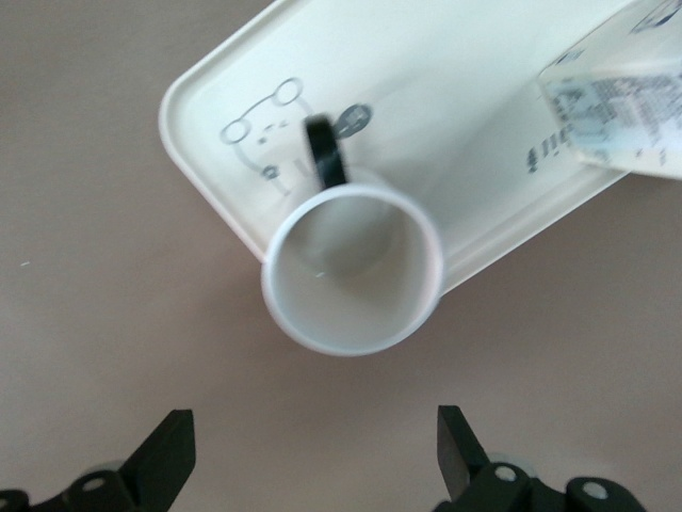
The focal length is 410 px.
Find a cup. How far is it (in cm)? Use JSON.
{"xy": [352, 277], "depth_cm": 30.6}
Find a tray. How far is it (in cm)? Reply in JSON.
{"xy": [427, 88], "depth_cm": 26.4}
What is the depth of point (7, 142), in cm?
25.0
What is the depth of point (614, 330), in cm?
35.6
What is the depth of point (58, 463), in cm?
34.3
